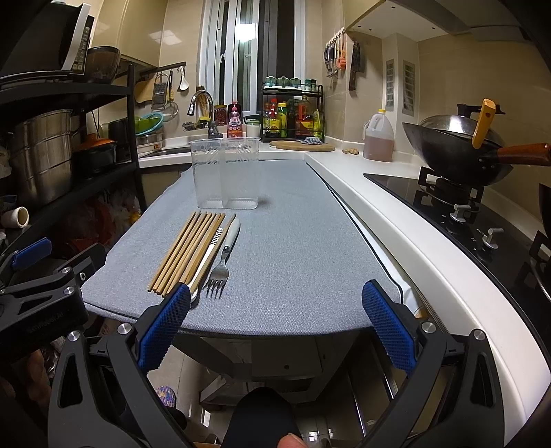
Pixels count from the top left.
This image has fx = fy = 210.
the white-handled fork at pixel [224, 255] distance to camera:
305 millimeters.
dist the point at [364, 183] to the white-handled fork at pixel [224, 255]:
379 millimeters.
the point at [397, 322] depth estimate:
70 millimeters.
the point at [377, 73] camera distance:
800 millimeters.
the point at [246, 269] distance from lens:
284 millimeters.
